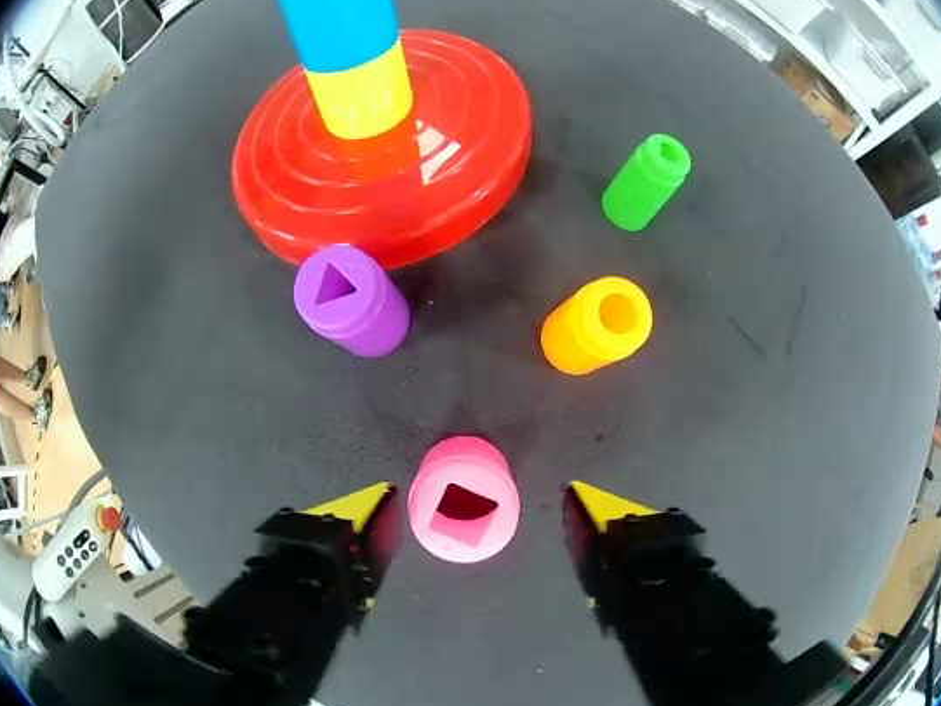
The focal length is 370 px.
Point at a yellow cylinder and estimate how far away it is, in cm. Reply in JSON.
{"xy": [614, 317], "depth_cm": 12.4}
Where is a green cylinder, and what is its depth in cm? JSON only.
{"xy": [658, 167], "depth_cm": 12.7}
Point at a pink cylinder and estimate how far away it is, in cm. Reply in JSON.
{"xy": [465, 499], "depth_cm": 10.5}
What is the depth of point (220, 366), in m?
0.15
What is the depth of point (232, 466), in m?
0.15
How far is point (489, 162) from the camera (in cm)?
15.2
